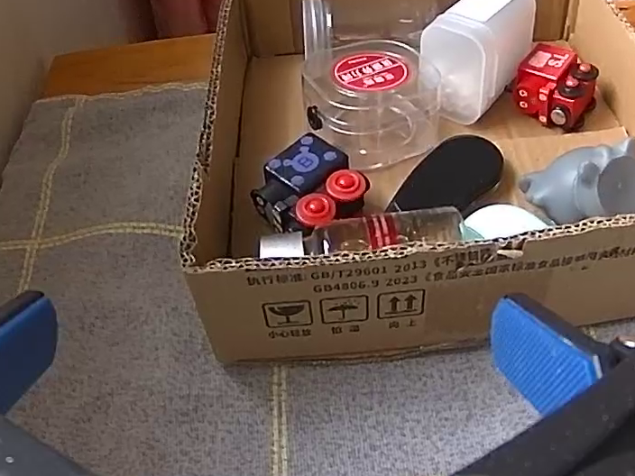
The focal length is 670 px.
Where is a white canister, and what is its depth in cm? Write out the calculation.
Location: (476, 47)
Opposite edges: (440, 13), (513, 74)
Size in pixels = sqrt((513 - 440)**2 + (74 - 13)**2) = 95 px
True size ~ 5.7 cm
Distance = focal length * true size / size in pixels = 670 * 5.7 / 95 = 40.2 cm
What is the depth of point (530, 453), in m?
0.065
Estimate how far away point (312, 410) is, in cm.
28.8
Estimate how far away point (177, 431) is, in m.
0.284
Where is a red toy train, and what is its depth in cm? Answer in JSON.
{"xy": [556, 86], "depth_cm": 38.2}
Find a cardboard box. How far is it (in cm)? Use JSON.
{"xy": [464, 300], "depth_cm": 27.5}
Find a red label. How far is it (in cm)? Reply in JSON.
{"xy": [372, 70], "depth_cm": 38.3}
